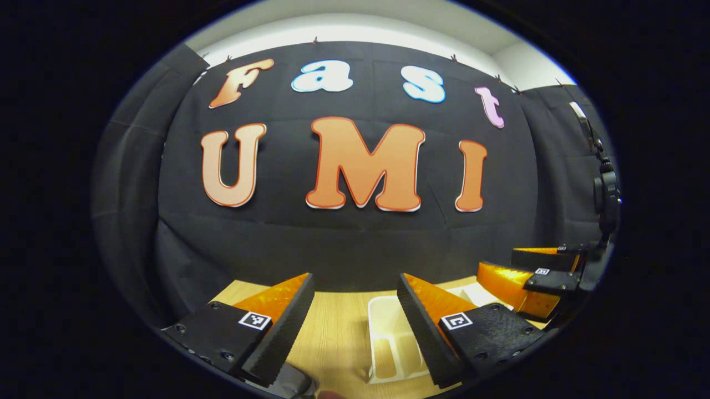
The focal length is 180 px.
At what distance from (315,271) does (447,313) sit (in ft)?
1.96

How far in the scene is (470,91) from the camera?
55.9 cm

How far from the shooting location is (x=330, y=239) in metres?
0.57

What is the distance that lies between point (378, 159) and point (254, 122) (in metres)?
0.48

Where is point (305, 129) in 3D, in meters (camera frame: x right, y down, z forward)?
(-0.159, -0.276, 0.529)

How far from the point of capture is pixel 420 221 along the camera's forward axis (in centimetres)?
58.1

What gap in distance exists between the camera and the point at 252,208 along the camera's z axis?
1.774 feet

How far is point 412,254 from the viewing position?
0.59 meters

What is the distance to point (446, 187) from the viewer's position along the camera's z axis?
1.901 ft

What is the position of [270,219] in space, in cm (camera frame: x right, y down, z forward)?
(-27.8, 6.3, 54.8)

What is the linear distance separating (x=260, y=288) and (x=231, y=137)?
709 mm

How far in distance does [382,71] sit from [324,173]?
55.6 centimetres

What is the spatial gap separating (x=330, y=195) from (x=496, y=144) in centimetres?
78.9

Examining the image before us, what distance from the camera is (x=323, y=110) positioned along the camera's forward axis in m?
0.53

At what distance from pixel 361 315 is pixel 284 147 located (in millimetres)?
689

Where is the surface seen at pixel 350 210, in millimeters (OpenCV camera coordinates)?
(-9, 28, 562)

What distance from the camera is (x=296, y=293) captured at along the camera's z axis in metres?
0.10

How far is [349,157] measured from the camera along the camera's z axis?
53.7cm
